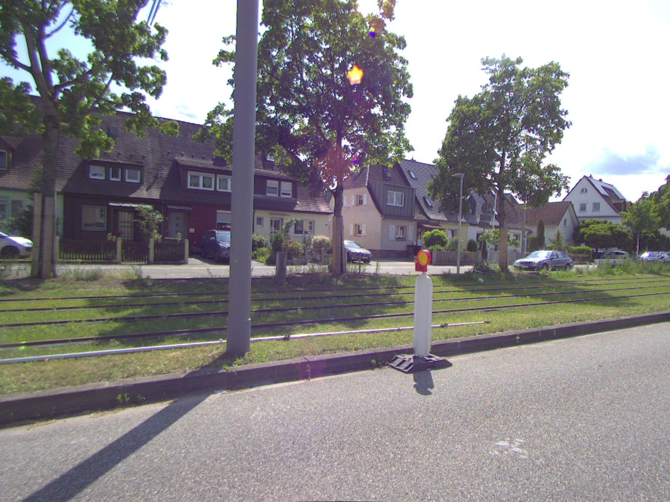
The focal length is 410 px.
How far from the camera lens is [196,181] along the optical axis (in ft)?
91.7

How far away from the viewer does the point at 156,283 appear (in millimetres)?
11997

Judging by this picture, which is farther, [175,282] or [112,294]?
[175,282]

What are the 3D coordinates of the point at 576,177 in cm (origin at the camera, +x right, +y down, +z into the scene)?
(3872, -1128, 6560)

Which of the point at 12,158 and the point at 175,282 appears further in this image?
the point at 12,158

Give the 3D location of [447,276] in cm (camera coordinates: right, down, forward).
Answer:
(492, 108, 1800)

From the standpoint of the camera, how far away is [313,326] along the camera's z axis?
748 centimetres

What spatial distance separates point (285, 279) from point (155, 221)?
15368 mm

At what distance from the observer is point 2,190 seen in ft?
72.7

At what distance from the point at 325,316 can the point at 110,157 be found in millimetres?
23846

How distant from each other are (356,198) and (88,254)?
912 inches

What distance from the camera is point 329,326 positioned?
734 cm

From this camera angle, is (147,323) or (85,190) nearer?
(147,323)

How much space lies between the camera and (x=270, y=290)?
12259 millimetres

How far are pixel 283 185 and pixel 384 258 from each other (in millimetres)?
9303

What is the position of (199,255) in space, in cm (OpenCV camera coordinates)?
(-801, 26, 2447)

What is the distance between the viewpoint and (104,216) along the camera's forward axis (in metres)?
24.6

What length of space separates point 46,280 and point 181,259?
33.0ft

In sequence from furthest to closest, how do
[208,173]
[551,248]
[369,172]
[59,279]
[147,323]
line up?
[551,248] → [369,172] → [208,173] → [59,279] → [147,323]

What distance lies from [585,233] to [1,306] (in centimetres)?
5814

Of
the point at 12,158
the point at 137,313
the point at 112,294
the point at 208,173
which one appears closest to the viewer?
the point at 137,313

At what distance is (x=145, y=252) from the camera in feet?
78.3

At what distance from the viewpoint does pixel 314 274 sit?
15.9m
